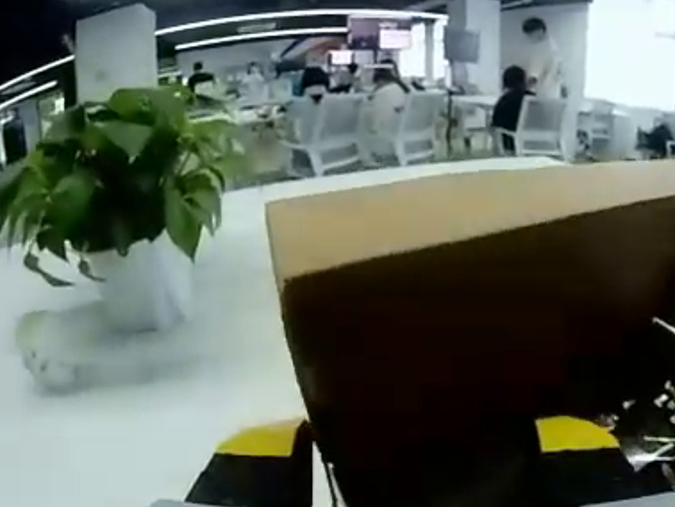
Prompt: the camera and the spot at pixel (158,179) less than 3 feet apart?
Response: yes

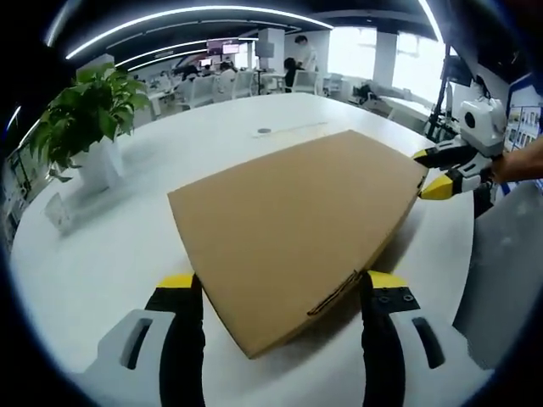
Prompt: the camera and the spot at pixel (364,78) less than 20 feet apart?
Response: yes

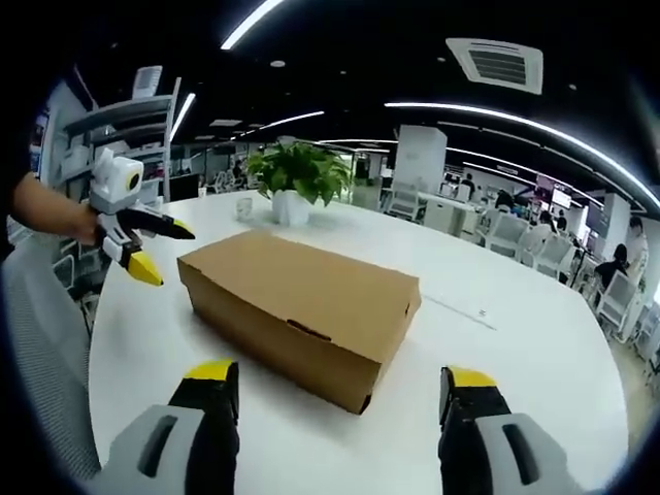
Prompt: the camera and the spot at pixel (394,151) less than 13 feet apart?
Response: no

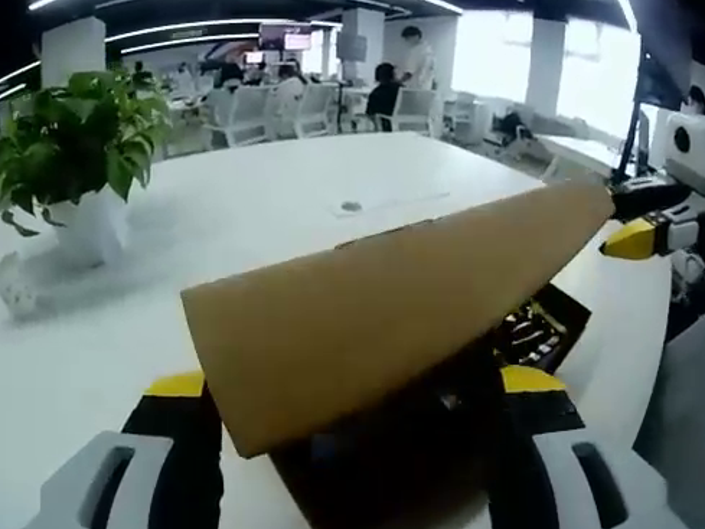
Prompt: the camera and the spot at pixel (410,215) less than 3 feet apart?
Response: yes

